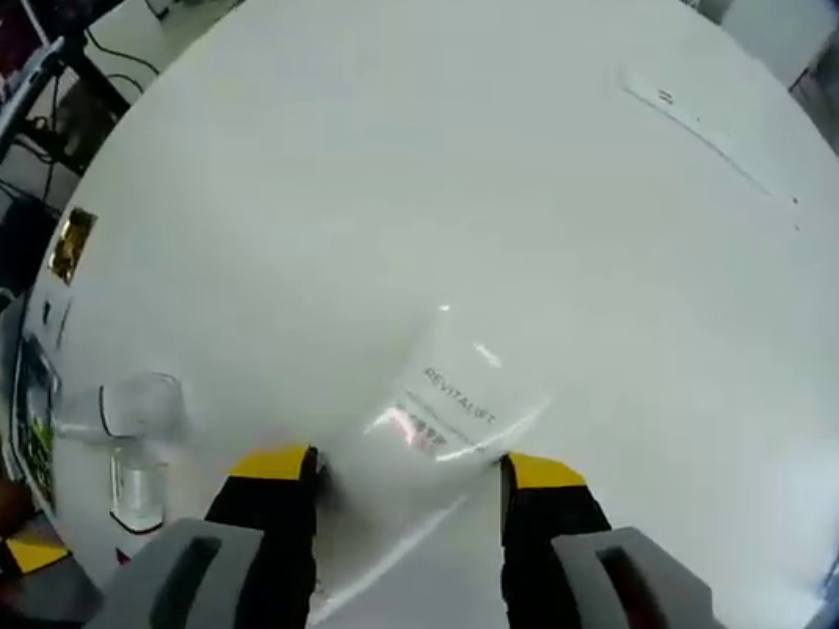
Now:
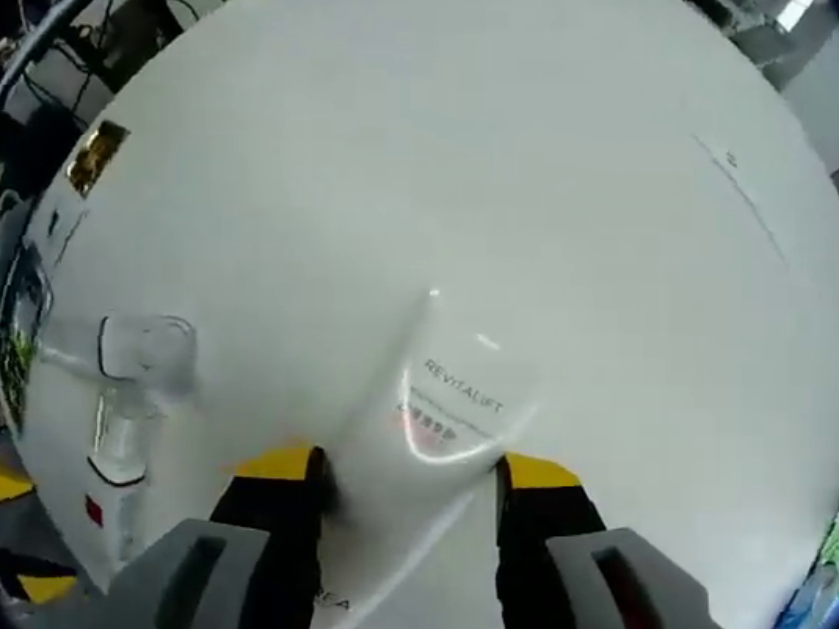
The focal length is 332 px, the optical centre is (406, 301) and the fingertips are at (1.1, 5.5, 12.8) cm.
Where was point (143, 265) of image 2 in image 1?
[131, 334]
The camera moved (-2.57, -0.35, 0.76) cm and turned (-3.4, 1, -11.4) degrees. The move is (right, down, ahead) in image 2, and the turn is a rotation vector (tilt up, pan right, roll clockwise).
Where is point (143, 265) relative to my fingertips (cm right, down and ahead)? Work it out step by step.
Match in image 1: (131, 334)
Lens distortion: too large to triangulate
Depth by eye ~ 13.8 cm
Right of the camera ~ -14.4 cm
Down from the camera ~ -1.9 cm
From the fingertips = (right, down, depth) - fingertips = (-14.4, -1.9, 13.8) - (1.1, 5.5, 12.8) = (-15.5, -7.4, 1.0) cm
Between the fingers? no
